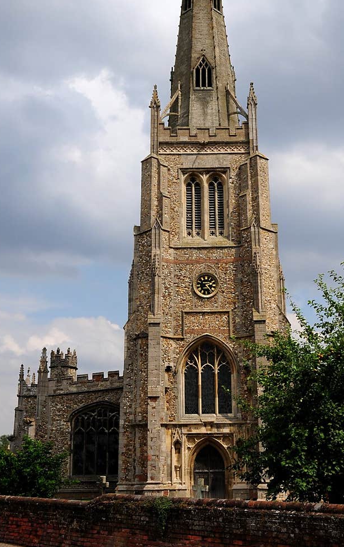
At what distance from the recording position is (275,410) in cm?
1542

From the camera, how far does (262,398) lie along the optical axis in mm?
16331

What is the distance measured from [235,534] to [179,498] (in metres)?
1.55

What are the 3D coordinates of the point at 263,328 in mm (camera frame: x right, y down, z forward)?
(3835, 2265, 27350)

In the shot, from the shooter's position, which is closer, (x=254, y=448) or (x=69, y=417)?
(x=254, y=448)

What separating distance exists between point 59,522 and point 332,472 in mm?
5536

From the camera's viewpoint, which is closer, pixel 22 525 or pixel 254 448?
pixel 22 525

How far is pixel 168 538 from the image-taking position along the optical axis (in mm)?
11127

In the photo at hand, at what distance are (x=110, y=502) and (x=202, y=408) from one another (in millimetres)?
15895

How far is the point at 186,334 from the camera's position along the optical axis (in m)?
28.8

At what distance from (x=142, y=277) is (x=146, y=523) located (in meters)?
18.4

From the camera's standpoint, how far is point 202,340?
94.5ft

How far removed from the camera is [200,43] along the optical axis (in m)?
36.0

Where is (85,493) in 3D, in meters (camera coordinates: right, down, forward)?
(-4.26, 10.79, 33.07)

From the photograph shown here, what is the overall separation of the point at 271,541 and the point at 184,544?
1.71 metres

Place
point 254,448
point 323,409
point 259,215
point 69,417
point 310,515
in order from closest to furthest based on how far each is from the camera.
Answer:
point 310,515 < point 323,409 < point 254,448 < point 259,215 < point 69,417

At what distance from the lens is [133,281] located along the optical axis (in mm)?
30245

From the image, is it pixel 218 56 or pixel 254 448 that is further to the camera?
pixel 218 56

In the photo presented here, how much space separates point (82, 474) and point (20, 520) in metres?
20.5

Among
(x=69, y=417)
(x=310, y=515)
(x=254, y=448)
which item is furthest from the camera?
(x=69, y=417)

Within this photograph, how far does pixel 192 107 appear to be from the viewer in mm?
33947

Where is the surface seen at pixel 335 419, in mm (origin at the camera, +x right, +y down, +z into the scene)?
(3484, 3083, 14020)

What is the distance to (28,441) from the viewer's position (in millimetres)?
24753
